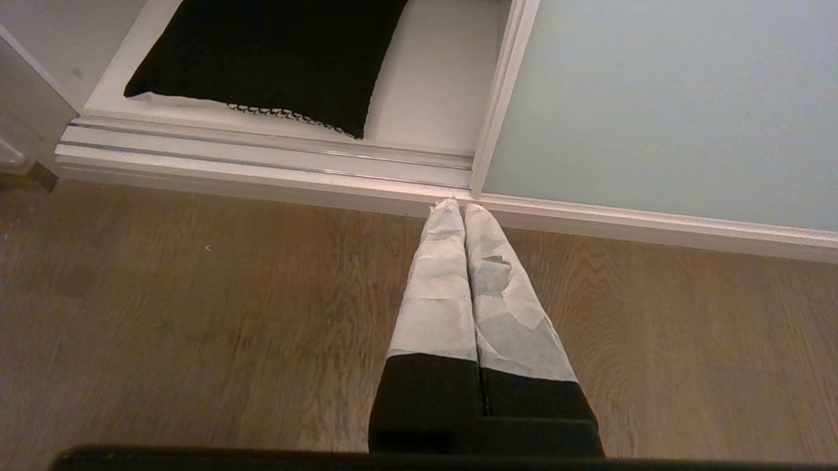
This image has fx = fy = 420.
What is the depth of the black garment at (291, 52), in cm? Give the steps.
Real span ≈ 39.6 cm
Opposite edges: (165, 30), (379, 68)
Span in pixels = √((379 - 165)² + (68 - 30)²) = 217 px
Distance from the camera = focal length × real span / span in pixels = 420 × 39.6 / 217 = 76.6 cm
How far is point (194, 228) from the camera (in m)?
0.761
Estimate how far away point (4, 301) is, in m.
0.686
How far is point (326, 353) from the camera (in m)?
0.682
